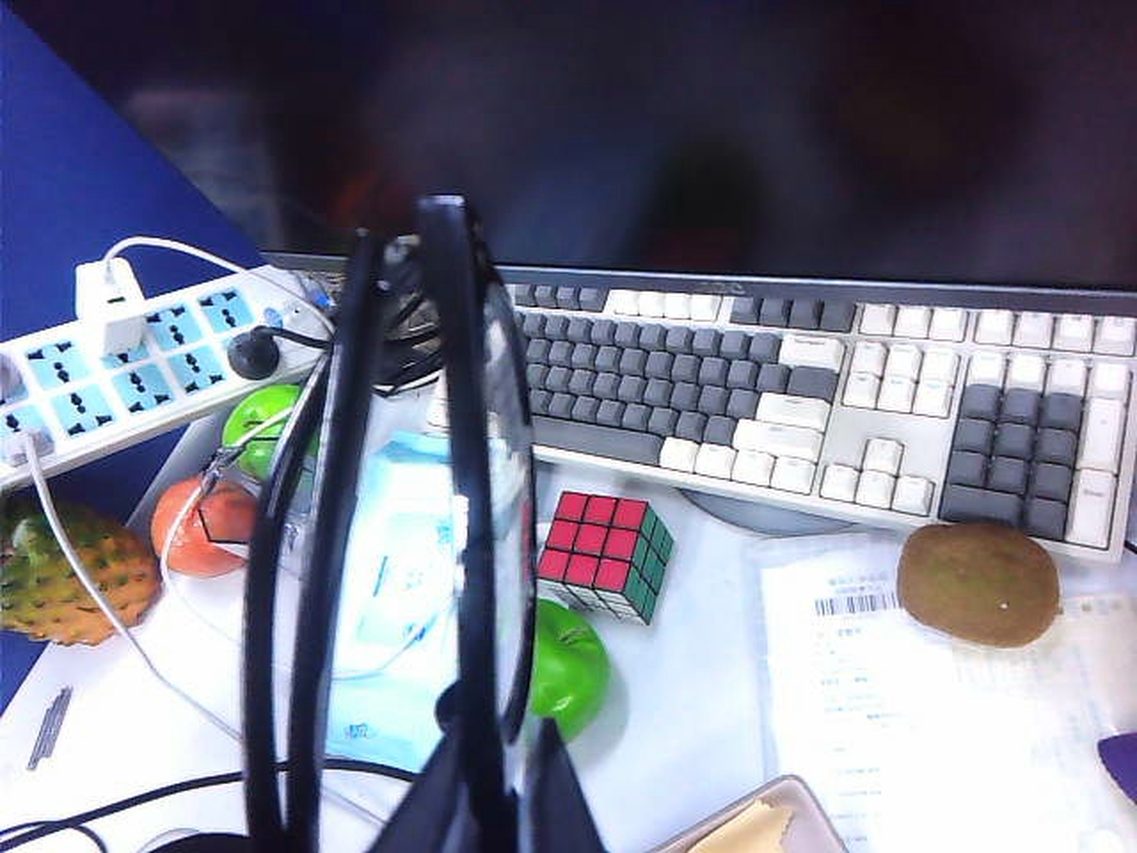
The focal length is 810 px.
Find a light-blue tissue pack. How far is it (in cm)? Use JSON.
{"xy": [400, 589], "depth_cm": 52.2}
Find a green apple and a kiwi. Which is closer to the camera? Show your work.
Green apple: at (569, 667), depth ≈ 42.8 cm
Kiwi: at (977, 583), depth ≈ 37.9 cm
Compare the depths: 37.9 < 42.8
Closer to the camera: kiwi
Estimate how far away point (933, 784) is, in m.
0.388
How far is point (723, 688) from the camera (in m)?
0.456
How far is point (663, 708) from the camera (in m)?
0.464
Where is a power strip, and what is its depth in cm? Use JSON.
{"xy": [144, 356], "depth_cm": 63.0}
